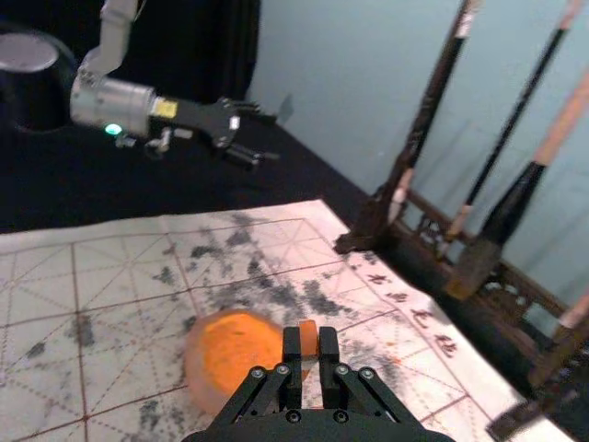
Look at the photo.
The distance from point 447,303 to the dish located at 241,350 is 0.26m.
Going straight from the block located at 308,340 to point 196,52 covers 0.91m.
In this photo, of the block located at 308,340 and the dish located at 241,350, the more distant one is the dish.
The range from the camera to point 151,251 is 0.40m.
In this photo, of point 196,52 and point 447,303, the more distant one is point 196,52.
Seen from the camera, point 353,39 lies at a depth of 0.65m.
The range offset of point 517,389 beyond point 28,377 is 0.07m.
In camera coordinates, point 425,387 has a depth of 0.32m.
